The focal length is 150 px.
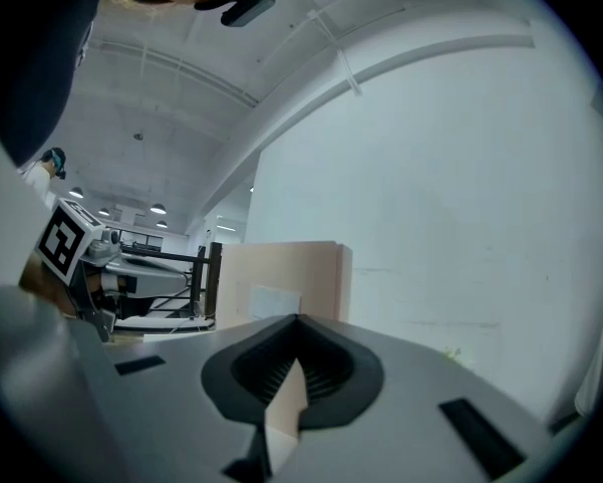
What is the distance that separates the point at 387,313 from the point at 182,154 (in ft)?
15.805

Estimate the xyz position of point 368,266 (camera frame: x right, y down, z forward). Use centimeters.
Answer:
(23.2, 8.7, 49.3)

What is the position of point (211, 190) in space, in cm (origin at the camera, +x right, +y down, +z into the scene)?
(-176.6, -99.9, 260.1)

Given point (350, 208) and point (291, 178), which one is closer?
point (350, 208)

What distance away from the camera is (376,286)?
0.460 m

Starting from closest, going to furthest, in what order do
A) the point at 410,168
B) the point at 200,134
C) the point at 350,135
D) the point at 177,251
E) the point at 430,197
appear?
the point at 430,197 → the point at 410,168 → the point at 350,135 → the point at 200,134 → the point at 177,251

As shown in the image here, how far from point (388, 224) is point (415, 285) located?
214 millimetres

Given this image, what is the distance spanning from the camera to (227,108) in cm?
199.1

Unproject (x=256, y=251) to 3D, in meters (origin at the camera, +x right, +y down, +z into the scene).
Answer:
(-0.071, 0.016, 0.231)

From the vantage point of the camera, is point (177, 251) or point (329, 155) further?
point (177, 251)

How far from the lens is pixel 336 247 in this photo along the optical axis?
168 millimetres

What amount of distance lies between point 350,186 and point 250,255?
527 millimetres

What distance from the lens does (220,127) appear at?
2.380 m

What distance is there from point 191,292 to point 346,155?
228.7 centimetres

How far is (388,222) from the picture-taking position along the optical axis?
46.9cm

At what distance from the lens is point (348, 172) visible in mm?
613

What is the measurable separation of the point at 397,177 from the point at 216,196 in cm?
281.1

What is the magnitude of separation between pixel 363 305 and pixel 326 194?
0.495 m

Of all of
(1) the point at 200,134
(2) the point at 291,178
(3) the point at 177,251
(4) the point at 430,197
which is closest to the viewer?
(4) the point at 430,197

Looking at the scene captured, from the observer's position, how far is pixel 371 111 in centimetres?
56.3

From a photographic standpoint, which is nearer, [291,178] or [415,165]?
[415,165]

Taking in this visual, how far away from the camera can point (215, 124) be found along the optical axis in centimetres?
228.5

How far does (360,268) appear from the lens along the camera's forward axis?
1.677 ft
